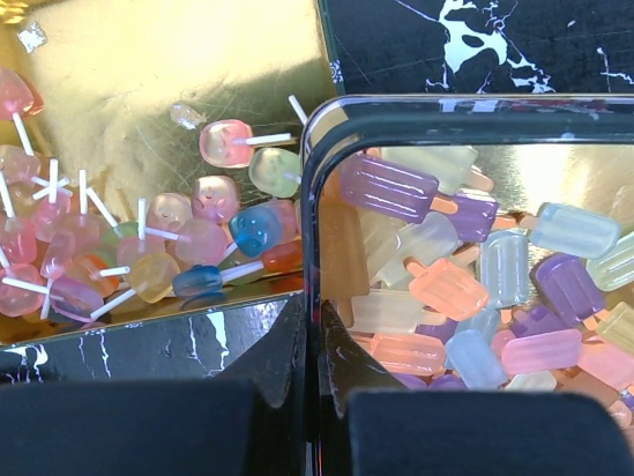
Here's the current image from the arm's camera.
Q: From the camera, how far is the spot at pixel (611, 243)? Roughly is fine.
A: 152 mm
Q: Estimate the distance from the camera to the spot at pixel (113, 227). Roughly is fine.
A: 213 mm
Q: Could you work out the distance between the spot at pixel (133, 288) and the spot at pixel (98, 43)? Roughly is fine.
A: 117 mm
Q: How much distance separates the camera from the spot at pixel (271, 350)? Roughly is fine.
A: 101 mm
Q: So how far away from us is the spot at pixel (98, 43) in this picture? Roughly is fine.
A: 214 mm
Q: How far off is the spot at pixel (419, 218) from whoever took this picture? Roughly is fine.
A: 144 mm
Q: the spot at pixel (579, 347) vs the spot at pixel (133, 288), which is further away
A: the spot at pixel (133, 288)
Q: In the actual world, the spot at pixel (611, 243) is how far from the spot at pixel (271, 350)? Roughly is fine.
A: 125 mm
